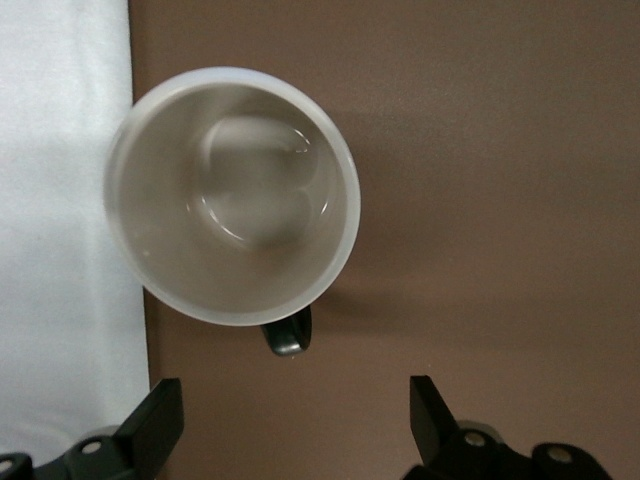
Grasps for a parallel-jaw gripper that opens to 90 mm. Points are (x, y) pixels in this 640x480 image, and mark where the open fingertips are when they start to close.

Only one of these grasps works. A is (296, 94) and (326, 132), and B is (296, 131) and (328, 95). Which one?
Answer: B

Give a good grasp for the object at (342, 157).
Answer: [[265, 240], [303, 341]]

